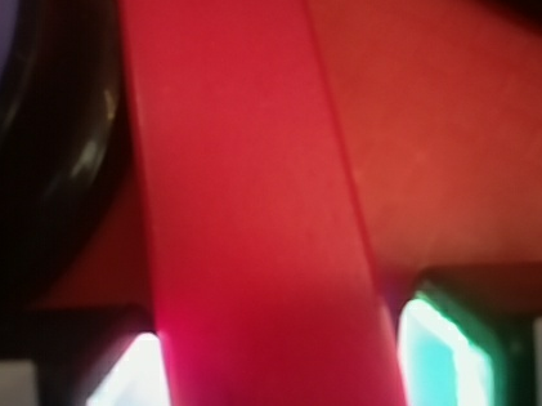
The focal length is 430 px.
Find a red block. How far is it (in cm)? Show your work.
Pixel: (273, 320)
Endpoints: (144, 181), (343, 149)
Span in pixels = √((343 − 144)² + (181 − 149)²) = 202 px
True span ≈ 2.8 cm
Distance = focal length × true span / span in pixels = 430 × 2.8 / 202 = 6.0 cm
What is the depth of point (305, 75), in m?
0.063
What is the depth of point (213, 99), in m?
0.062
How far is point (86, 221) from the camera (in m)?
0.066
